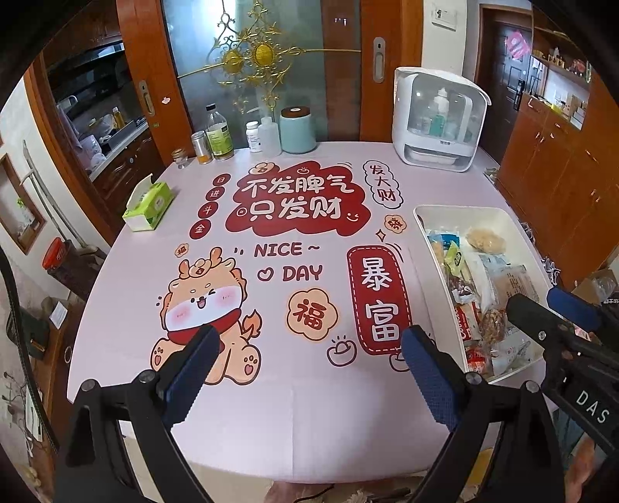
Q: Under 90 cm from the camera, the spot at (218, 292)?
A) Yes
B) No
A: A)
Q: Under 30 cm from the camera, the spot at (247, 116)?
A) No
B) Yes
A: A)
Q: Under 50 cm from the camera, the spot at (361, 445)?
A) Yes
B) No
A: A)
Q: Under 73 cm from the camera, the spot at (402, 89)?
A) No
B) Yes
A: B)
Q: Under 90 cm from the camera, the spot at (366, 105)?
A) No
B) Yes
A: B)
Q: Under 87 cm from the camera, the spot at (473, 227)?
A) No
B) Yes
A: B)
